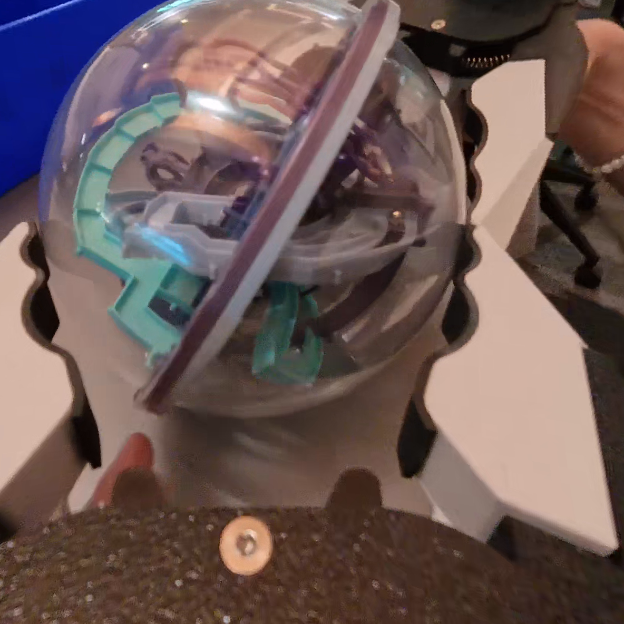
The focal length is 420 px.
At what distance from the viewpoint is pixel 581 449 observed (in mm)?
75

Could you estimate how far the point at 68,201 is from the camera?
106 millimetres

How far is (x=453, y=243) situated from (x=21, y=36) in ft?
0.869

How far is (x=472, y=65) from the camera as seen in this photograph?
0.185 meters

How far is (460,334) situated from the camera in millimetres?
103

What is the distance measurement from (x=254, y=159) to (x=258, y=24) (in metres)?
0.045

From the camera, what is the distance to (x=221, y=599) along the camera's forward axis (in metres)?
0.049

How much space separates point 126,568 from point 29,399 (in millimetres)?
35

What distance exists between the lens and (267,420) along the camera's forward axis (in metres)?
0.206

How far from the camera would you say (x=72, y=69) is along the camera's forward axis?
0.253 meters

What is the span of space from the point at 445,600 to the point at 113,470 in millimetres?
166

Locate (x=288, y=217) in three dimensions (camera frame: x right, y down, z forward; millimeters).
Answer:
(-6, -21, 88)

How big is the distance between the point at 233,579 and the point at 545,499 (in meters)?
0.044

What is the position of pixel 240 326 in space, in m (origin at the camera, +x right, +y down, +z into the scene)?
(-0.019, 0.003, 0.110)

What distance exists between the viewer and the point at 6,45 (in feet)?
0.663

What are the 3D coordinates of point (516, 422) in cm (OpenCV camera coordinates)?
(3.2, 1.7, 7.7)

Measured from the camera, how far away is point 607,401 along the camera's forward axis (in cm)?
8.3
